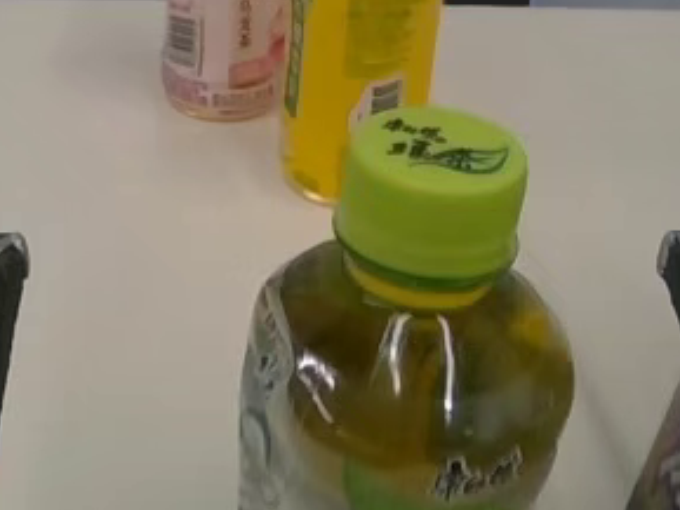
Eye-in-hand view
**Question:** depth from camera for the green-capped bottle at pixel (398,431)
Answer in m.
**Answer:** 0.155

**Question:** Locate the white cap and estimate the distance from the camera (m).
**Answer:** no white cap in this image

**Question:** Between the point at (422,280) and the point at (283,3), which is at greater depth?
**Answer:** point at (283,3)

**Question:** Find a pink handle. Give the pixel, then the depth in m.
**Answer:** not in view

